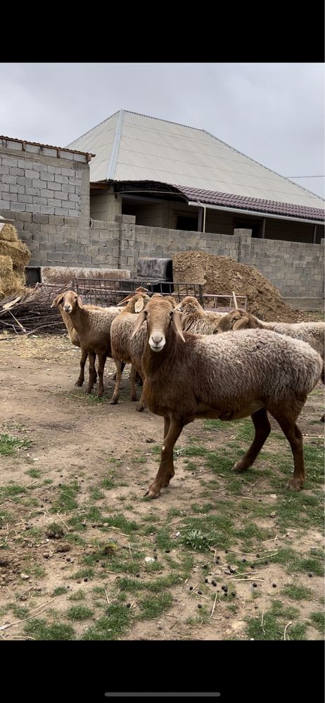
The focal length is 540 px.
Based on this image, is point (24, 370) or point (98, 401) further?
point (24, 370)

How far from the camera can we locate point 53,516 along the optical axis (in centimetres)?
438

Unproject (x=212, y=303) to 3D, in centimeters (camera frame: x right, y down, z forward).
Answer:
(152, -146, 1645)

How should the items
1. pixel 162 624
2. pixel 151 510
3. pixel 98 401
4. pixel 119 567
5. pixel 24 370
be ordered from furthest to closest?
pixel 24 370 > pixel 98 401 > pixel 151 510 > pixel 119 567 > pixel 162 624

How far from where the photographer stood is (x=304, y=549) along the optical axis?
399 centimetres

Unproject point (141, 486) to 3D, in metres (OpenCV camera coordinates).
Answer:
(-0.20, 1.27, 5.04)

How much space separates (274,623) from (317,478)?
2.46 meters

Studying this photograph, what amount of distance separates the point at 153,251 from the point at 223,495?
1384 centimetres

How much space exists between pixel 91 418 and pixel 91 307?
2398 mm

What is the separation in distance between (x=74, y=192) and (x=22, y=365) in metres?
8.71

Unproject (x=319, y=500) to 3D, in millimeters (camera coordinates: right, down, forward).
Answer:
(1410, 1344, 4848)

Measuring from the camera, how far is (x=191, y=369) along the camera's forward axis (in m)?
4.86

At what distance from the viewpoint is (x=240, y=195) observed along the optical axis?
26484 mm

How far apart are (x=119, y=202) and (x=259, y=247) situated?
6.03 meters

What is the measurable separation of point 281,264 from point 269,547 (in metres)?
18.8

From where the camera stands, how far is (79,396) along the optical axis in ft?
26.9

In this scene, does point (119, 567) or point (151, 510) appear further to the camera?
point (151, 510)

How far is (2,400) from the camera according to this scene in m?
7.55

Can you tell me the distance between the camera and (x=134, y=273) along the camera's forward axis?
1731 centimetres

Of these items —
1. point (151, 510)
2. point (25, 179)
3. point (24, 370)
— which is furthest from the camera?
point (25, 179)

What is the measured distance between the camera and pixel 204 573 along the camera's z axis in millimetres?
3650

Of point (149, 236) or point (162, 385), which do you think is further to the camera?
point (149, 236)

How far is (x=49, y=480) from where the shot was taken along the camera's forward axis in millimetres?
5059
